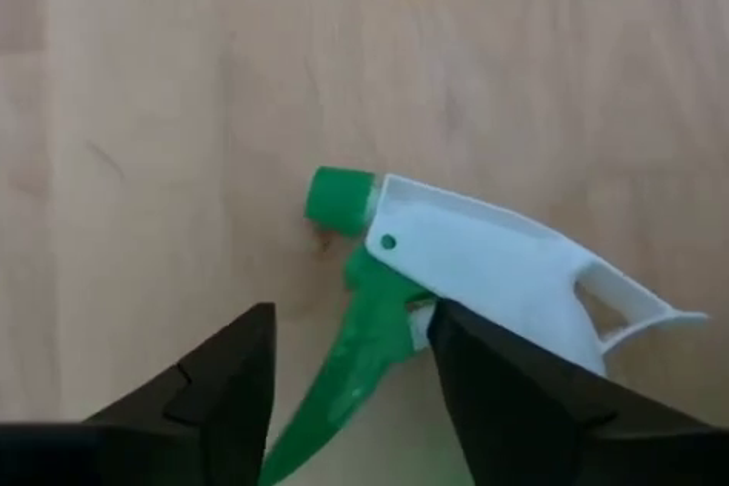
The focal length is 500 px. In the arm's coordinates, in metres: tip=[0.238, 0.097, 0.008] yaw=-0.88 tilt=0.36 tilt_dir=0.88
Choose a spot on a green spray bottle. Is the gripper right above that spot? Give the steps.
Green spray bottle: pixel (474, 289)
Spot straight below the gripper: (353, 320)
Gap right in the picture: about 0.025 m
Gap up in the picture: about 0.008 m
Picture right, in the arm's axes = (cos(yaw), sin(yaw)) = (cos(-0.88), sin(-0.88)) = (0.637, -0.771)
Picture up, in the arm's axes = (-sin(yaw), cos(yaw)) = (0.771, 0.637)
Move = gap right * picture right + gap up * picture up = 0.025 * (0.637, -0.771) + 0.008 * (0.771, 0.637) = (0.022, -0.014) m
Target = tip + move = (0.238, 0.097) + (0.022, -0.014) = (0.260, 0.083) m
Distance to move = sqrt(0.022^2 + (-0.014)^2) = 0.026 m
Lined up (within 0.02 m)? 0.026 >= 0.02, so no
